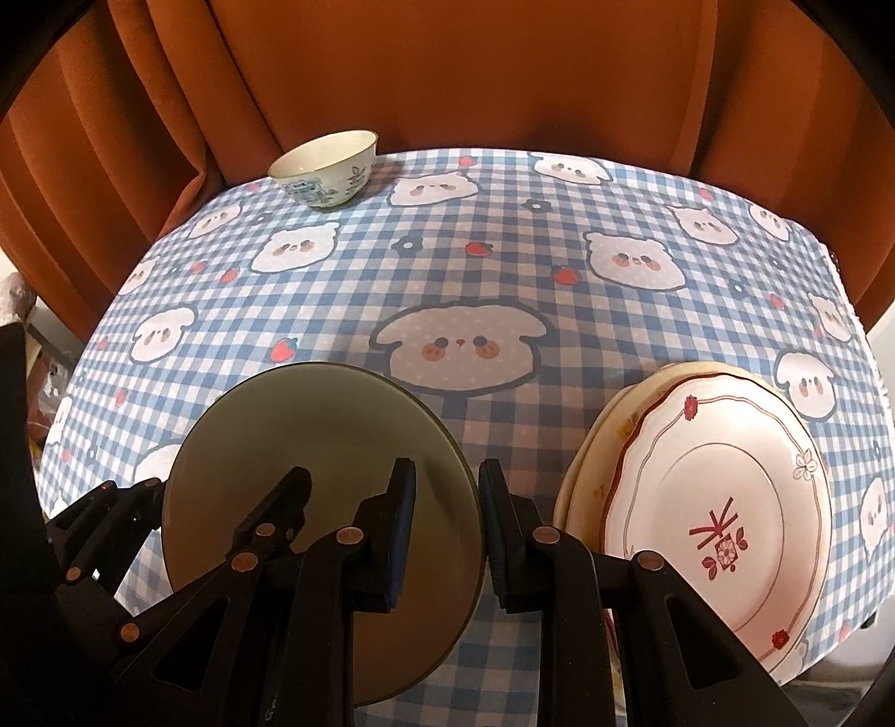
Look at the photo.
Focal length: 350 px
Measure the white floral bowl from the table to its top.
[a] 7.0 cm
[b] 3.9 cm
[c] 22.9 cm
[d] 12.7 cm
a
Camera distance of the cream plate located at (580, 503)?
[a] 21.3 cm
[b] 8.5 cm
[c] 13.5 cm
c
